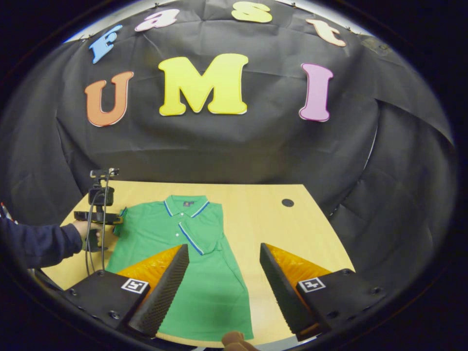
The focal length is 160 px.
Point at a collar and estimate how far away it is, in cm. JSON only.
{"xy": [192, 210], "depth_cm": 56.3}
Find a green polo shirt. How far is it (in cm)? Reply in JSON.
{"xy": [177, 221], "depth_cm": 50.9}
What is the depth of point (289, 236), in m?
0.453
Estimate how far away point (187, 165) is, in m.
0.687
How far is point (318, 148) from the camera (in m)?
0.621
